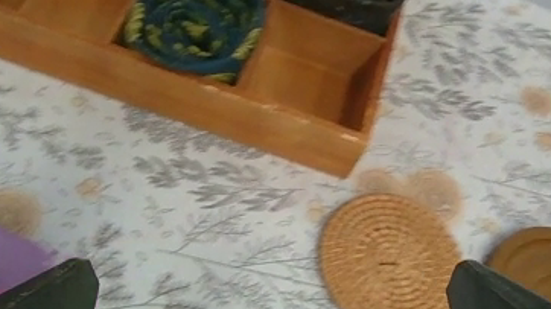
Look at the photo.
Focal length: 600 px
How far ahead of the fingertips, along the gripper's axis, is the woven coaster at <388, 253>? 5.4 inches.
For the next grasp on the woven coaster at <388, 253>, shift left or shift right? Right.
